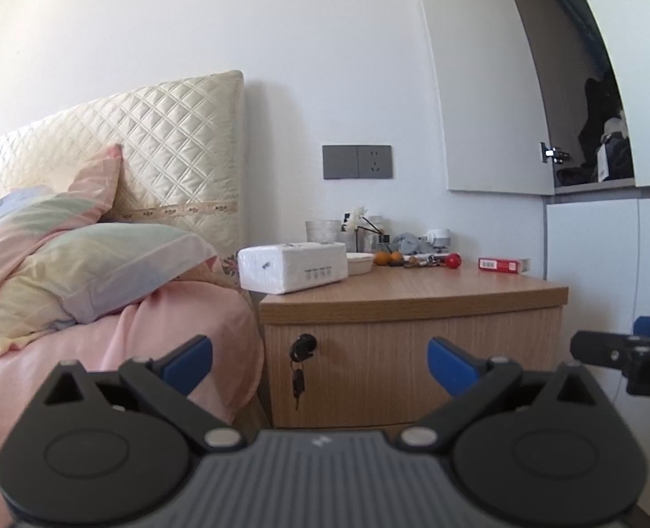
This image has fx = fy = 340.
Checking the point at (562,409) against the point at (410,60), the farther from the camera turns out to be the point at (410,60).
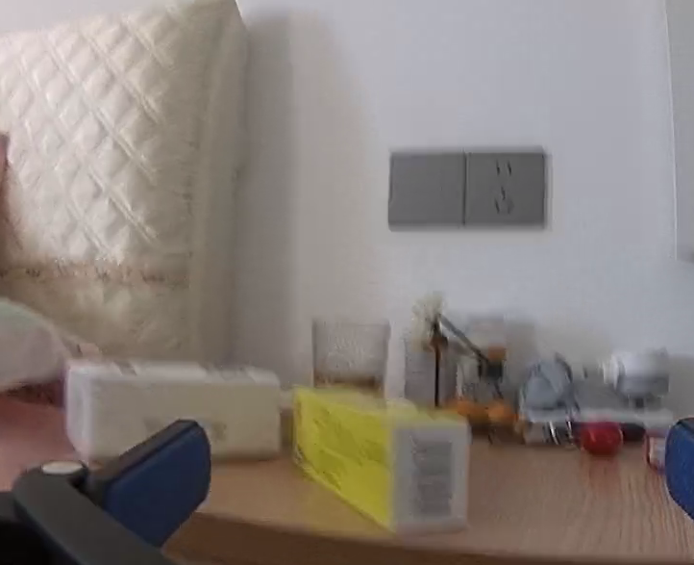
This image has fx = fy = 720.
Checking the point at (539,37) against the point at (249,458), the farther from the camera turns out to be the point at (539,37).
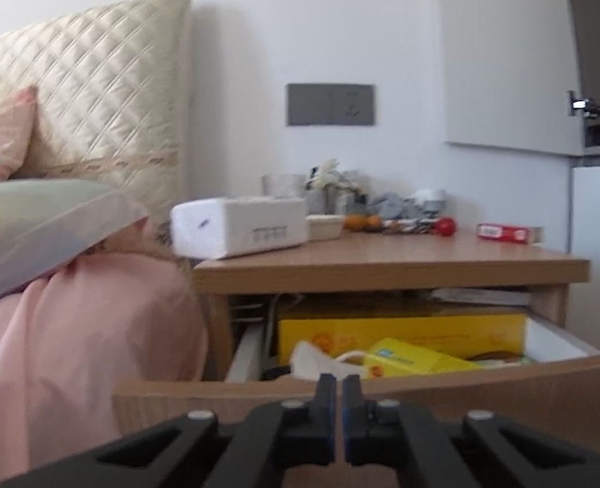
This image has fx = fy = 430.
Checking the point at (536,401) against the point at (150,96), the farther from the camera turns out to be the point at (150,96).
